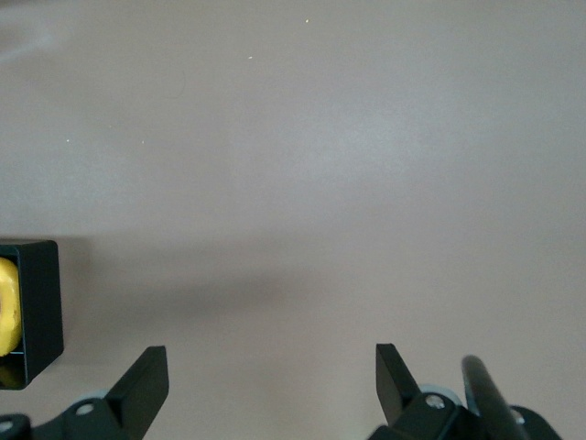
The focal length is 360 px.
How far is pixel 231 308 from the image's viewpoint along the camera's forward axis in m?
0.66

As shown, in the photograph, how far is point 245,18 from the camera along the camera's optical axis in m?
0.60

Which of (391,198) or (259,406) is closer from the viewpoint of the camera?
(391,198)

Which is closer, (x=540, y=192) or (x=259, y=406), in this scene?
(x=540, y=192)

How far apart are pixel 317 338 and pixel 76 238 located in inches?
19.10

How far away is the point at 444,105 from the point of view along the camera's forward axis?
0.60 metres

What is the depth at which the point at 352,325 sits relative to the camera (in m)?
0.65

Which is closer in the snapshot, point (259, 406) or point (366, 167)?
point (366, 167)

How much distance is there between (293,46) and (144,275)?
0.49m

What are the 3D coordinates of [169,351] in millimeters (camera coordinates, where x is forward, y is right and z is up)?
(671, -239, -247)

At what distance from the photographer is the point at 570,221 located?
0.62 metres

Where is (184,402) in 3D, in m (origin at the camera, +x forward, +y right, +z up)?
(0.682, -0.215, -0.351)

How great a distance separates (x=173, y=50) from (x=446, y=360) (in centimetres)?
74.3

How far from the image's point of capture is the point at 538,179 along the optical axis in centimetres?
61.2

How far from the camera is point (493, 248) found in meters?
0.63

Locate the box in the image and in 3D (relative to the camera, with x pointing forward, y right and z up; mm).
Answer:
(37, 307), at (600, -440, -147)

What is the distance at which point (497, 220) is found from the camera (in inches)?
24.51

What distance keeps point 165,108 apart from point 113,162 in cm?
13.6
